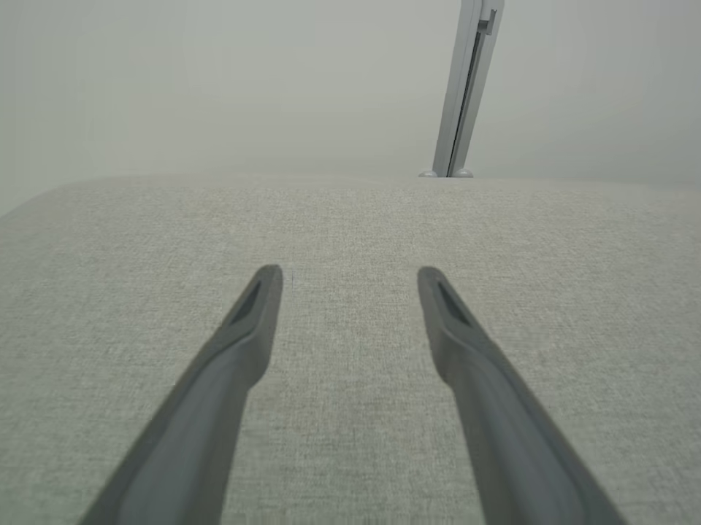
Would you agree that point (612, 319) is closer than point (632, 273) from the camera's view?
Yes

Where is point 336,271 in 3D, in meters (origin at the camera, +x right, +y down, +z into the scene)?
(-0.009, 0.005, 0.237)

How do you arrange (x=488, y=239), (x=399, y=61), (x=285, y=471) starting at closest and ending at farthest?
(x=285, y=471) → (x=488, y=239) → (x=399, y=61)

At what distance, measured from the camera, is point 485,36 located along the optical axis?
54.2 centimetres

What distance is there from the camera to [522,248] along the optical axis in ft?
0.83

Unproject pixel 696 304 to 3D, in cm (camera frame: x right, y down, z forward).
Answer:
(21.6, 2.7, 21.1)

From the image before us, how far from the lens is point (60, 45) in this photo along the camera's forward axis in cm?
56.0

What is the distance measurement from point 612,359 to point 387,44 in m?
0.54

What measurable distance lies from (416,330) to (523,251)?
0.366 feet

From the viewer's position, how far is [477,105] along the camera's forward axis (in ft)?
2.00

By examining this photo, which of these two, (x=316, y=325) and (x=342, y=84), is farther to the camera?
(x=342, y=84)

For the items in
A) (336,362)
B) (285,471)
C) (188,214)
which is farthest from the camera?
(188,214)

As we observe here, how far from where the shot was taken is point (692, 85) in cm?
56.1

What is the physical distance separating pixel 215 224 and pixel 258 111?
1.326 feet

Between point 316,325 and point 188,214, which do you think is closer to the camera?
point 316,325

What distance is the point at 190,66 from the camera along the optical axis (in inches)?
22.58

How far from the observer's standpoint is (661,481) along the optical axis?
139mm

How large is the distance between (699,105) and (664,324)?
657 mm

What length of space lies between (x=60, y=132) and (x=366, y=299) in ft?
2.47

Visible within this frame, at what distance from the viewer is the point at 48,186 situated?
2.410ft

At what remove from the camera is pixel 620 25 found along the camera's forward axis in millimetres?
517

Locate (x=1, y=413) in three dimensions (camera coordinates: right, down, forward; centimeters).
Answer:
(-16.1, 7.0, 16.4)

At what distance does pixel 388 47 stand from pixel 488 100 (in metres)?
0.20
